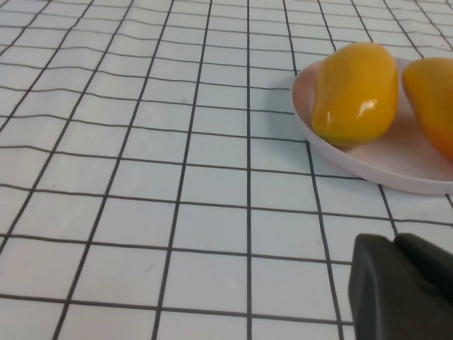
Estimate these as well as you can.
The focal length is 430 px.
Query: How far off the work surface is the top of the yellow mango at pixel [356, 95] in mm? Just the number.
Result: 67
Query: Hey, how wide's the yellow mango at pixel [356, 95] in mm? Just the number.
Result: 59
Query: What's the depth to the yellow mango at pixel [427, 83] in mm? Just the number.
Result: 330
